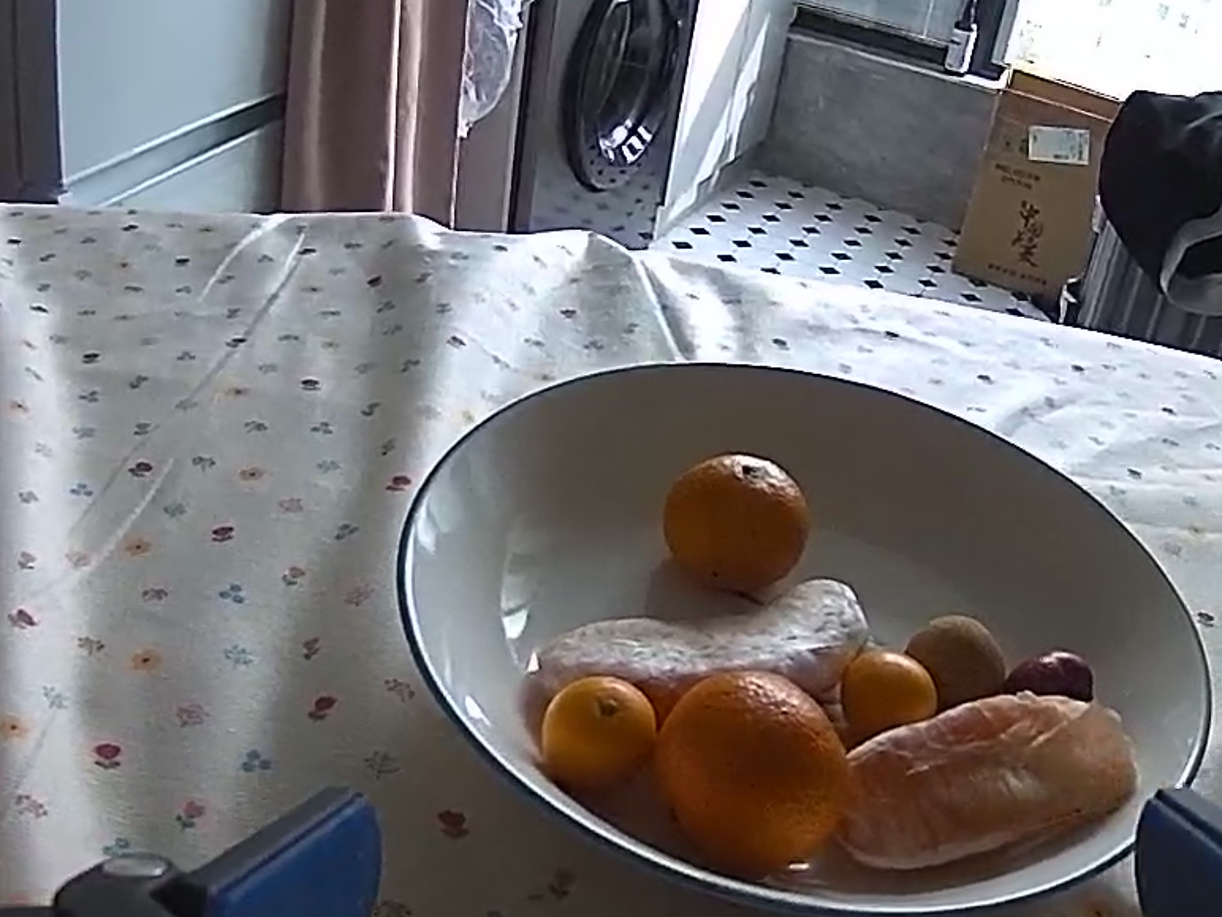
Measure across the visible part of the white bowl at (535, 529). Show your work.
Actual span ≈ 19.7 cm
Edges: (411, 512), (1192, 772)
Span in the image = √((1192 - 411)² + (772 - 512)²) = 823 px
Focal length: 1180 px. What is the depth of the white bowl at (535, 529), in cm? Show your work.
Depth = focal length × actual span / span in the image = 1180 × 19.7 / 823 = 28.2 cm
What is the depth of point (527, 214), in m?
1.707
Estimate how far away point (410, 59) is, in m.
1.163
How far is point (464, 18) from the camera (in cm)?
120.3
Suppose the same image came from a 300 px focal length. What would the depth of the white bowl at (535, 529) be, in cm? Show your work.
Depth = focal length × actual span / span in the image = 300 × 19.7 / 823 = 7.2 cm
